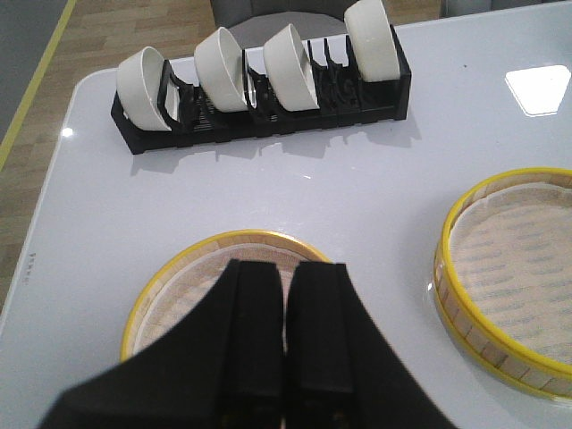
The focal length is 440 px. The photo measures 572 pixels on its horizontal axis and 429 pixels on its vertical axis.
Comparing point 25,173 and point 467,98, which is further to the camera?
point 25,173

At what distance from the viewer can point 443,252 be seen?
0.416m

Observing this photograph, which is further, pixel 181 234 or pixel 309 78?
pixel 309 78

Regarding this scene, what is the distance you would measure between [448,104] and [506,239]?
0.818ft

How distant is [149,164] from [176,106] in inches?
3.71

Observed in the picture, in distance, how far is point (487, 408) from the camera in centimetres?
39.0

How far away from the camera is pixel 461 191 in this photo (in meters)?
0.535

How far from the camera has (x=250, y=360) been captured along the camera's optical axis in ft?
0.254

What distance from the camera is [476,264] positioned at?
0.441 metres

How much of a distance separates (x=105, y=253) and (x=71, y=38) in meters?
2.301

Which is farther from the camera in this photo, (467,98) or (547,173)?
(467,98)

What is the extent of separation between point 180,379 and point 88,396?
13 mm

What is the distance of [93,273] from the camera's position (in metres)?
0.525

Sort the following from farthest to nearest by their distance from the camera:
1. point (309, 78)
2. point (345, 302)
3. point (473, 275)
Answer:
point (309, 78) > point (473, 275) > point (345, 302)

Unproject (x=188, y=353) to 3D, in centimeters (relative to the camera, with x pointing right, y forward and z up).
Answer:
(-1.7, 7.4, -2.7)

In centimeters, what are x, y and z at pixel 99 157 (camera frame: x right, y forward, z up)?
(-27.3, 64.3, 5.4)

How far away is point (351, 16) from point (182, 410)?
56.6 cm

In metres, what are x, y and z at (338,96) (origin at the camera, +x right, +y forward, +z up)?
(0.074, 0.633, 0.142)

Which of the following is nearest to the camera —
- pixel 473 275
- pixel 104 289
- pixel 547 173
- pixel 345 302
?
pixel 345 302

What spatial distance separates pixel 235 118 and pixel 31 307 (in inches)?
13.57

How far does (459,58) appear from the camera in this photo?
0.690 m

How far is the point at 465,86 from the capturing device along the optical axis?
65.0cm

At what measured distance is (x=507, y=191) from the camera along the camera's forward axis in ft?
1.560
